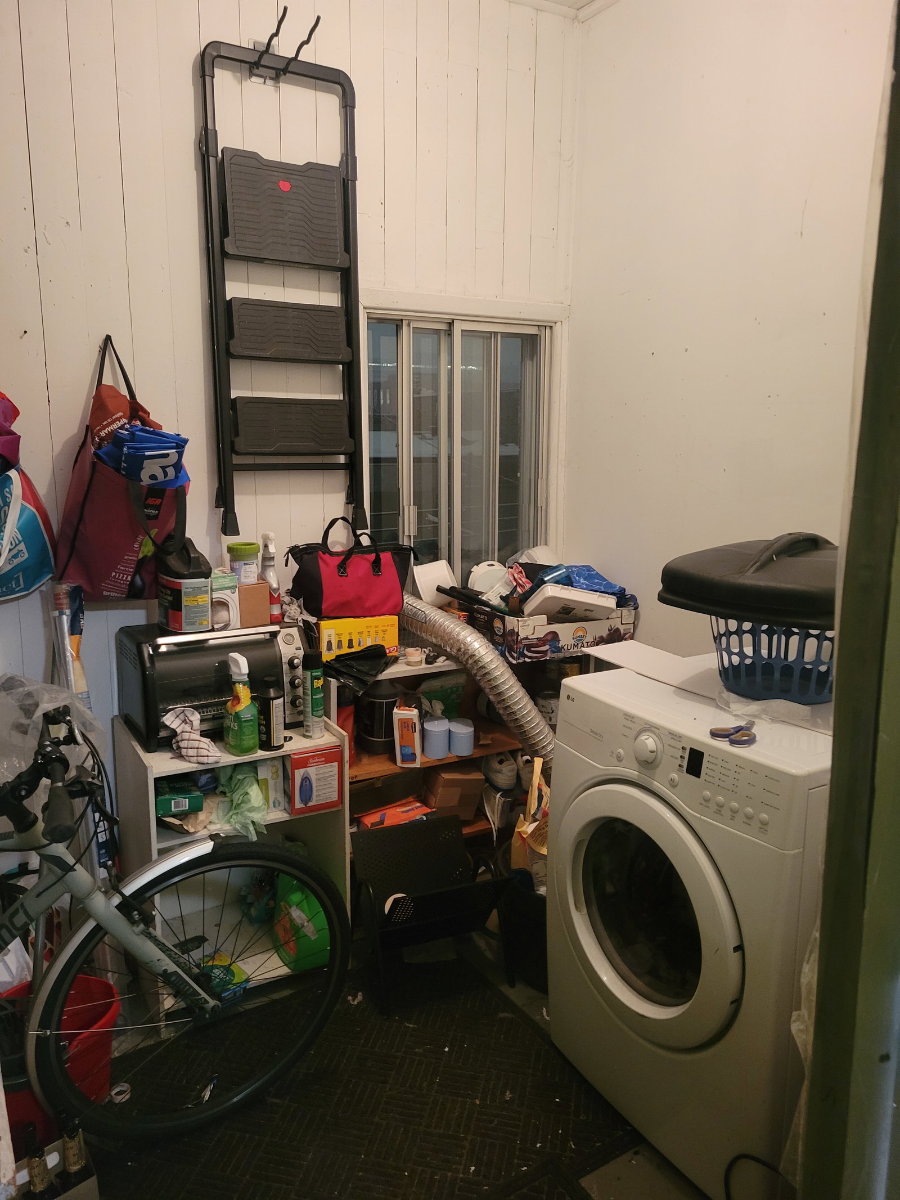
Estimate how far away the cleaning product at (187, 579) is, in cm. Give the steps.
Edge pixels: (185, 538), (188, 632)
True span: about 26.5 cm
Span in the image = sqrt((188 - 185)^2 + (632 - 538)^2) = 94 px
Focal length: about 900 px
Depth = focal length * true span / span in the image = 900 * 26.5 / 94 = 253.7 cm
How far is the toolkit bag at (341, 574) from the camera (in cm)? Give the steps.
Edge pixels: (285, 555), (413, 555)
True span: about 40.2 cm
Span in the image = 413 - 285 = 128 px
Depth = focal length * true span / span in the image = 900 * 40.2 / 128 = 282.7 cm
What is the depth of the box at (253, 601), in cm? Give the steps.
Edge pixels: (254, 583), (253, 627)
True span: about 12.7 cm
Span in the image = sqrt((254 - 253)^2 + (627 - 583)^2) = 44 px
Depth = focal length * true span / span in the image = 900 * 12.7 / 44 = 259.8 cm
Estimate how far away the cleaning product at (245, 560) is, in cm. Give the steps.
Edge pixels: (243, 542), (243, 584)
True span: about 12.0 cm
Span in the image = 584 - 542 = 42 px
Depth = focal length * true span / span in the image = 900 * 12.0 / 42 = 257.1 cm
